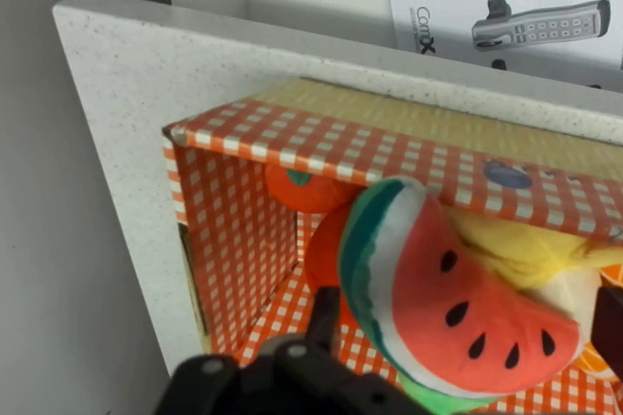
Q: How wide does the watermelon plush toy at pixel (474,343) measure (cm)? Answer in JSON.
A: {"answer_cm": 4.8}
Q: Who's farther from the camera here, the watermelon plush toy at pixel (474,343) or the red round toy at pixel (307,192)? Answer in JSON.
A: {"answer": "red round toy"}
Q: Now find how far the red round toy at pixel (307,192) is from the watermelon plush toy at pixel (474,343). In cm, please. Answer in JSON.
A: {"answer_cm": 11.1}
